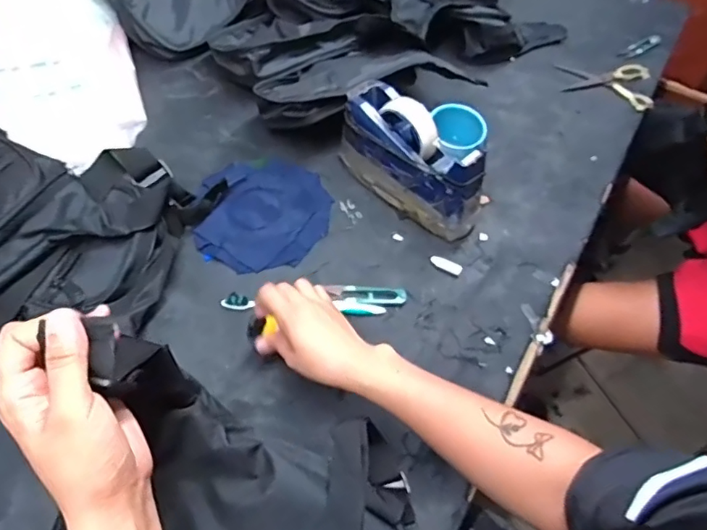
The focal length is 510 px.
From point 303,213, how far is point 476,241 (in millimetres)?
222

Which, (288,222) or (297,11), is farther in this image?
(297,11)

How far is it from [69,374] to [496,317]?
1.489 feet

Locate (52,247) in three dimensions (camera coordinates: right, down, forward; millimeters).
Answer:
(-319, -19, 534)

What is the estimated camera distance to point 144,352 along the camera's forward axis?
344 millimetres

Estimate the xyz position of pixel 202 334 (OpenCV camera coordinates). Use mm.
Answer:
(-165, 73, 563)

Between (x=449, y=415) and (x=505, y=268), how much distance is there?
262 mm

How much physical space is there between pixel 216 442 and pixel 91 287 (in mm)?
252

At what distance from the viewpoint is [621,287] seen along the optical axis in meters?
0.881

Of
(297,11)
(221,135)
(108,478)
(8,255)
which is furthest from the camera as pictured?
(297,11)

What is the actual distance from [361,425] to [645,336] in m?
0.619

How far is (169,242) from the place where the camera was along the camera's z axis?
587 mm

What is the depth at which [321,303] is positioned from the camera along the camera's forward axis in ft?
1.684

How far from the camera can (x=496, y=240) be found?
0.659m

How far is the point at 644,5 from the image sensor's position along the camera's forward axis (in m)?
0.996

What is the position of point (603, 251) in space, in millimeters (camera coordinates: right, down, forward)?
(757, -48, 1589)

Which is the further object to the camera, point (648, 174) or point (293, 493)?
point (648, 174)

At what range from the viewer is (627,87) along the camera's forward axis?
84.2cm

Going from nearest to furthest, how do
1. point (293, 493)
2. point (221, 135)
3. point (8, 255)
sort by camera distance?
point (293, 493) → point (8, 255) → point (221, 135)

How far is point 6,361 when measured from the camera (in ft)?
0.918

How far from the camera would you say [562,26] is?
35.85 inches

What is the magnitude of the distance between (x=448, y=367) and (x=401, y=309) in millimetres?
79

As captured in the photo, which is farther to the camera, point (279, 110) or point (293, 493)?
point (279, 110)
